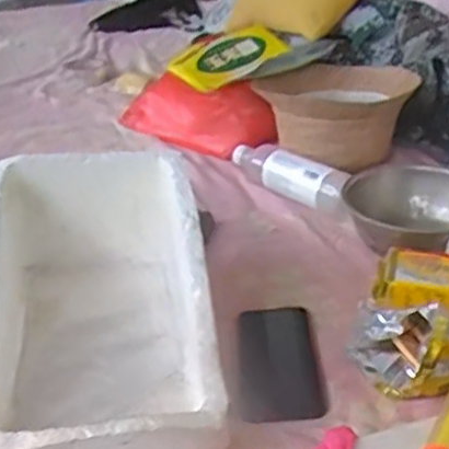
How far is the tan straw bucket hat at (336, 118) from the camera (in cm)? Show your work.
Edge pixels: (250, 83), (416, 90)
Actual size ≈ 26.1 cm
Size in pixels = √((416 − 250)² + (90 − 83)²) = 166 px
Focal length ≈ 730 px
Depth = focal length × actual size ÷ size in pixels = 730 × 26.1 ÷ 166 = 114.8 cm
